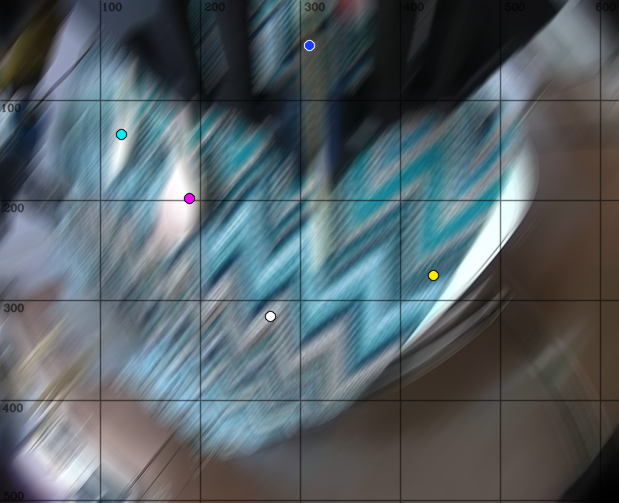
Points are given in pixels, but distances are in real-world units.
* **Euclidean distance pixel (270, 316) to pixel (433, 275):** 108mm.
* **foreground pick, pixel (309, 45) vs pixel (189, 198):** Pixel (309, 45).
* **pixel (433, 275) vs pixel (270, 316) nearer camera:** Pixel (433, 275).
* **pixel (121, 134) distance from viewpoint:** 143mm.
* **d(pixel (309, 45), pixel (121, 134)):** 175mm.
